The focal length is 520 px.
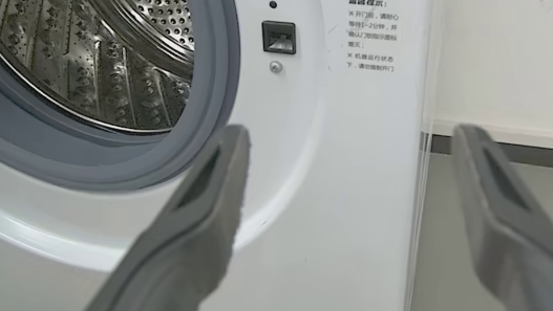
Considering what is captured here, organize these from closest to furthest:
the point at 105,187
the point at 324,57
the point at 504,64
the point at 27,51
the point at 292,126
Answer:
the point at 324,57 < the point at 292,126 < the point at 105,187 < the point at 27,51 < the point at 504,64

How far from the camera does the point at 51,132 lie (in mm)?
538

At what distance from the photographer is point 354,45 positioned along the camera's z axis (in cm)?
30.5

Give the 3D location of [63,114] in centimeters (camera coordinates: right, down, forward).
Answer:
(-22.6, -4.6, 57.8)

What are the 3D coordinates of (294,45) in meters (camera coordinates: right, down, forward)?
(0.011, -0.074, 0.338)

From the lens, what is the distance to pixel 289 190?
0.39 meters

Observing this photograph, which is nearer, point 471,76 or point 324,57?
point 324,57

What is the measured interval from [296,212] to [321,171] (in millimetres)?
47

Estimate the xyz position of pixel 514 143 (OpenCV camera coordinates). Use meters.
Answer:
(0.456, -0.022, 0.946)

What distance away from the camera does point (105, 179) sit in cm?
47.8

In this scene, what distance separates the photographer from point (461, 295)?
2.431ft

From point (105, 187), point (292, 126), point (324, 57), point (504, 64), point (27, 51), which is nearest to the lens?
point (324, 57)

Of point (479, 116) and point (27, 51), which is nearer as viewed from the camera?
point (27, 51)

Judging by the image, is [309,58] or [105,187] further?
[105,187]

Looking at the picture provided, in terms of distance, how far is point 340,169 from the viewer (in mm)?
363

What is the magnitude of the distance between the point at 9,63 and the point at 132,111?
0.13 meters

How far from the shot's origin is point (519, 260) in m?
0.08

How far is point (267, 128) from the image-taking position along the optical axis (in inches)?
15.31

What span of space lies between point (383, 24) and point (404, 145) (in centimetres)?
8.5

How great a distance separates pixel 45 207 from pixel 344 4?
0.38 meters

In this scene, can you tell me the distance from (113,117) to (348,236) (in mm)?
327

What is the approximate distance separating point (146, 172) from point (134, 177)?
1.8 cm

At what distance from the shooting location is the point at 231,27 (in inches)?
13.85
